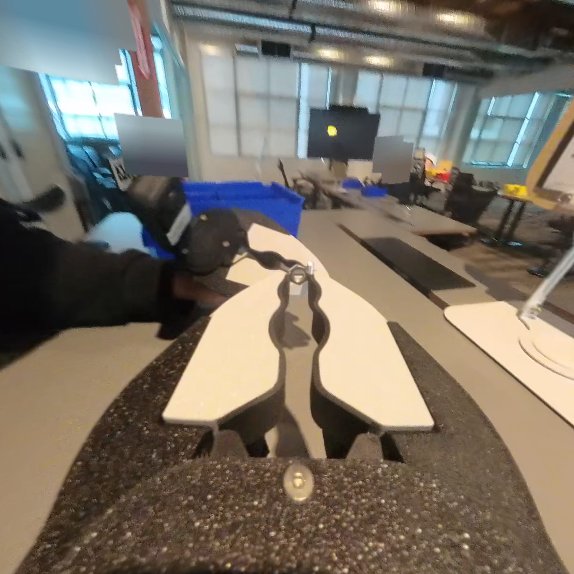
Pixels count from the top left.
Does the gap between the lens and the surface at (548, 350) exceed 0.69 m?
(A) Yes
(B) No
B
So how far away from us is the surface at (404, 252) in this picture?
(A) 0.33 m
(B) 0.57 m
B
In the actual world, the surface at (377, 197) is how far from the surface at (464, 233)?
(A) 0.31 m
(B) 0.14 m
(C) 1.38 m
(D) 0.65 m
C
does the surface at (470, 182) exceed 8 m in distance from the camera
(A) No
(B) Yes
A
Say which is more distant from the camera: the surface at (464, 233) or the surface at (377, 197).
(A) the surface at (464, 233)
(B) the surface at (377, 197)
B
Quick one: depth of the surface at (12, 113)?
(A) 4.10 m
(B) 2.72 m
B
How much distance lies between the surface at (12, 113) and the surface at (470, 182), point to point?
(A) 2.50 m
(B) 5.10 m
B
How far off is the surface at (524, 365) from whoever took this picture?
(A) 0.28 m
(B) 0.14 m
A
